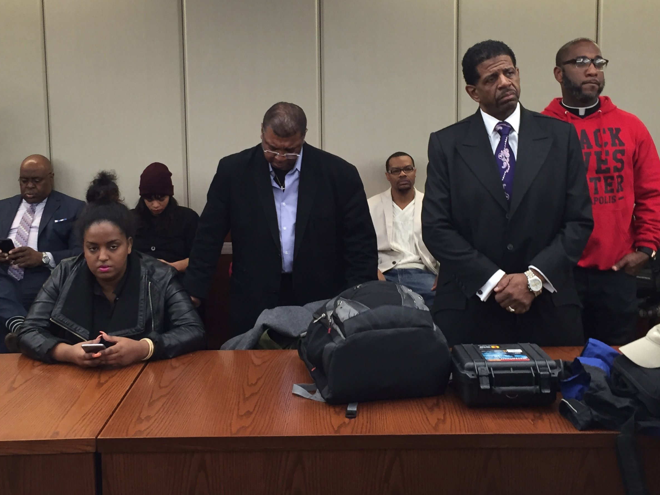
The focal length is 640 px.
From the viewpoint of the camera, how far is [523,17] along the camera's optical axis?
4401 millimetres

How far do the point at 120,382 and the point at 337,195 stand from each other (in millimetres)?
1247

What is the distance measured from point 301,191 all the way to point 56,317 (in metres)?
1.04

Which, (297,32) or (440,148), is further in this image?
(297,32)

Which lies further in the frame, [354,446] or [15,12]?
[15,12]

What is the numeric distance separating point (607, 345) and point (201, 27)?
3.55 metres

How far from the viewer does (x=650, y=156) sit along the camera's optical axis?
243cm

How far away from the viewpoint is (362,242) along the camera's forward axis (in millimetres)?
2643

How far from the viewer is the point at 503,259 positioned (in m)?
2.02

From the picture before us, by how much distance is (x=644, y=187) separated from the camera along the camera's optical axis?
95.6 inches

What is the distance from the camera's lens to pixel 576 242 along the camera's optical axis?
6.50 feet

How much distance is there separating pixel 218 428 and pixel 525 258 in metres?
1.13

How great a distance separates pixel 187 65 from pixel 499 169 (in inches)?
116

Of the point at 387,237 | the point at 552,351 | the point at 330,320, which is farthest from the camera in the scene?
the point at 387,237

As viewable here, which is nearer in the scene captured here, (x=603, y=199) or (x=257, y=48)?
(x=603, y=199)

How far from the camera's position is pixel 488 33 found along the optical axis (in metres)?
4.42

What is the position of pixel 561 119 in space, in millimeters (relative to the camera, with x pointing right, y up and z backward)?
(886, 491, -2448)

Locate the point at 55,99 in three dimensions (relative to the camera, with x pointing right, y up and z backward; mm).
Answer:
(-1900, 1026, -4376)

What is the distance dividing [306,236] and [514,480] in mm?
1425

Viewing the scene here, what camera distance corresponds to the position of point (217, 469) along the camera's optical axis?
132 cm

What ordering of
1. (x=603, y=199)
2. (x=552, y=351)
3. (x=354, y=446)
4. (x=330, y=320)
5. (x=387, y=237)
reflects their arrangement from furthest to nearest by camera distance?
1. (x=387, y=237)
2. (x=603, y=199)
3. (x=552, y=351)
4. (x=330, y=320)
5. (x=354, y=446)

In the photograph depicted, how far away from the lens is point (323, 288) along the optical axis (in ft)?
8.59

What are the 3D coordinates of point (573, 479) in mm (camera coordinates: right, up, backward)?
(510, -484, -1342)
